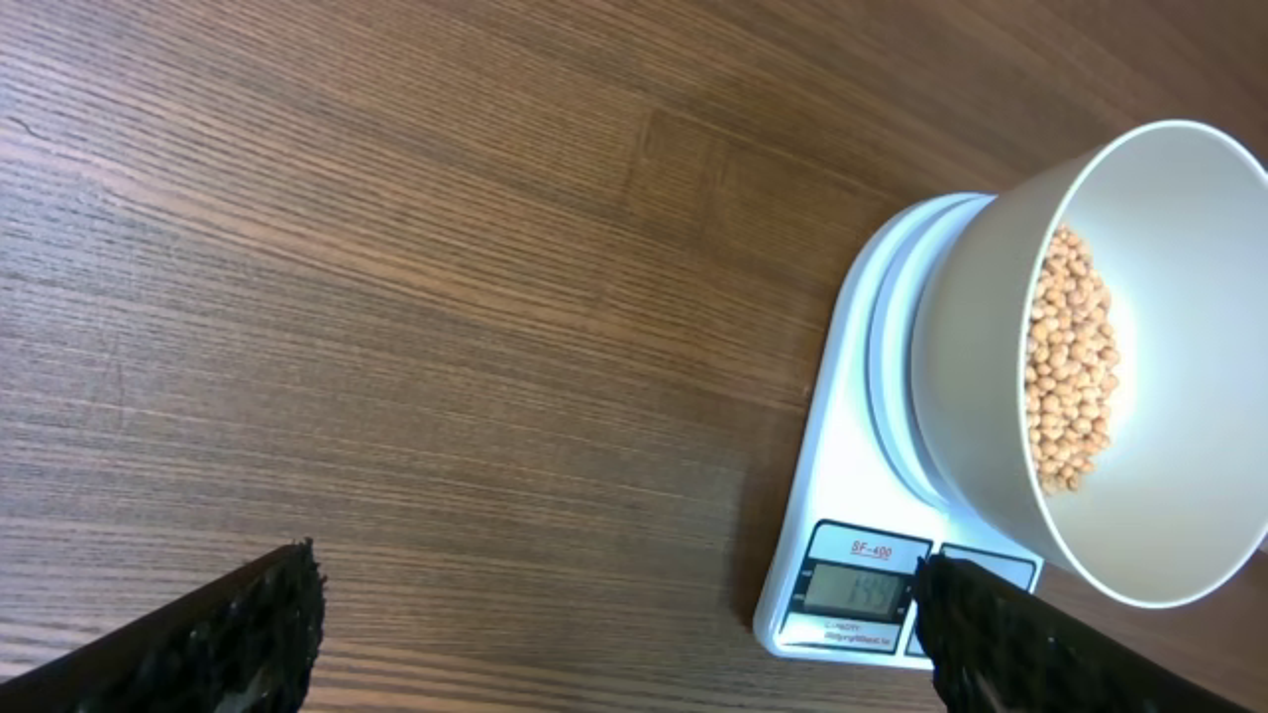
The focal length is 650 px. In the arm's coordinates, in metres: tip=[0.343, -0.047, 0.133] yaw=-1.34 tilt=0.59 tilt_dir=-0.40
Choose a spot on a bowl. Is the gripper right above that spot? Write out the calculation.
Bowl: pixel (1160, 525)
Spot straight below the gripper: (484, 454)
Offset right in the picture ≈ 0.249 m
Offset up in the picture ≈ -0.029 m
Picture right, in the arm's axes = (cos(yaw), sin(yaw)) = (cos(-1.34), sin(-1.34)) = (0.229, -0.973)
Picture up, in the arm's axes = (-sin(yaw), cos(yaw)) = (0.973, 0.229)
Move = offset right * picture right + offset up * picture up = 0.249 * (0.229, -0.973) + (-0.029) * (0.973, 0.229) = (0.029, -0.249) m
New position = tip + move = (0.343, -0.047) + (0.029, -0.249) = (0.372, -0.296) m
Length of the move = sqrt(0.029^2 + (-0.249)^2) = 0.251 m
Lined up (within 0.02 m)? 0.251 >= 0.02, so no
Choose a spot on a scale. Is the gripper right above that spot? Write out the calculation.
Scale: pixel (878, 513)
Spot straight below the gripper: (484, 454)
Offset right in the picture ≈ 0.160 m
Offset up in the picture ≈ -0.029 m
Picture right, in the arm's axes = (cos(yaw), sin(yaw)) = (cos(-1.34), sin(-1.34)) = (0.229, -0.973)
Picture up, in the arm's axes = (-sin(yaw), cos(yaw)) = (0.973, 0.229)
Move = offset right * picture right + offset up * picture up = 0.160 * (0.229, -0.973) + (-0.029) * (0.973, 0.229) = (0.008, -0.162) m
New position = tip + move = (0.343, -0.047) + (0.008, -0.162) = (0.351, -0.209) m
Length of the move = sqrt(0.008^2 + (-0.162)^2) = 0.162 m
Lined up (within 0.02 m)? 0.162 >= 0.02, so no
